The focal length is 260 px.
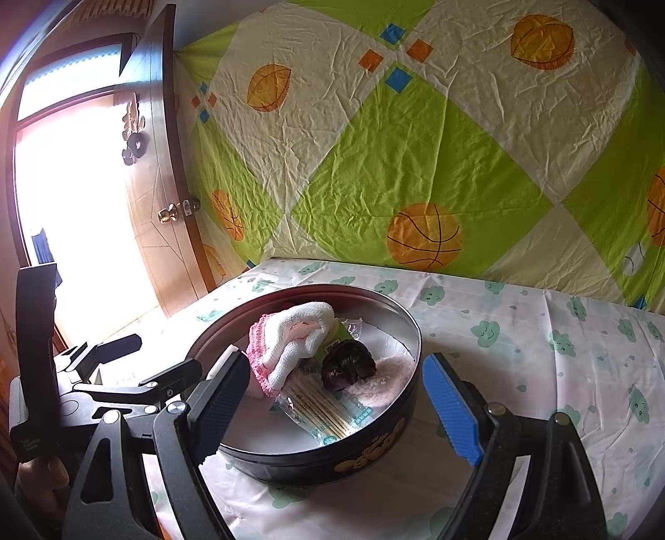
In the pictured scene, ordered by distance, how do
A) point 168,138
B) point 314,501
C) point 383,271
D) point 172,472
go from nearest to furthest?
point 172,472
point 314,501
point 383,271
point 168,138

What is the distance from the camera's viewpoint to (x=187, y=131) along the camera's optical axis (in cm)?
61.6

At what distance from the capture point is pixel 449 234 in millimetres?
415

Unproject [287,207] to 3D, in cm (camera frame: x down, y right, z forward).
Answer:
(-18.3, -11.1, 56.8)

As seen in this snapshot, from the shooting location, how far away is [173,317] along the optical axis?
1.604 feet

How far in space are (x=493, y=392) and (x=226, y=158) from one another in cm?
75.4

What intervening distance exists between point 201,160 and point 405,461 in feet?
2.809

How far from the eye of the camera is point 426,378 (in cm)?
11.2

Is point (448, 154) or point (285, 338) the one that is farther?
point (448, 154)

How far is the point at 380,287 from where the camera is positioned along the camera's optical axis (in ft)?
1.575

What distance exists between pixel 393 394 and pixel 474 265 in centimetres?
34.4

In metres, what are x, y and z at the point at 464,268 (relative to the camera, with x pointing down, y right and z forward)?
(-0.034, 0.248, 0.446)

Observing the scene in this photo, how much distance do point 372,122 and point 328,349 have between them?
379mm

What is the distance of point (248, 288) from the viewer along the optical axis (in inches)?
22.26

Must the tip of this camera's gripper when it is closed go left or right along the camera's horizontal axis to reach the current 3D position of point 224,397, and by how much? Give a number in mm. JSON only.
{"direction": "left", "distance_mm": 45}

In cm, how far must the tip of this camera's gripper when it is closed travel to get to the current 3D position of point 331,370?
8.9

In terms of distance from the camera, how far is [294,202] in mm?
551

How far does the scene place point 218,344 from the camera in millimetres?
325

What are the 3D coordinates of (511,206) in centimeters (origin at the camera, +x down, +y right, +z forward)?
(-13.0, 28.6, 33.0)

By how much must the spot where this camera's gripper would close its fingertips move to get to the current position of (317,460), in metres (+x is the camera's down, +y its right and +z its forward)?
(0.088, -0.014, 0.023)

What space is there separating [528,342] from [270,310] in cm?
38.0

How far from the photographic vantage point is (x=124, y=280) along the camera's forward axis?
1.833m

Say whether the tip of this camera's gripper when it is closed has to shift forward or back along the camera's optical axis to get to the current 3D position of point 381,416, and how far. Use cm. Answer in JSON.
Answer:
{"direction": "forward", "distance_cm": 3.5}

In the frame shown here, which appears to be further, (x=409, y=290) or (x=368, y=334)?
(x=409, y=290)

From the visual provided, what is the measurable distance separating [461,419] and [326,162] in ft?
1.602

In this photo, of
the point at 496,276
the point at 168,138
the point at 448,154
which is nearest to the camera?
the point at 448,154

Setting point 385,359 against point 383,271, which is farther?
point 383,271
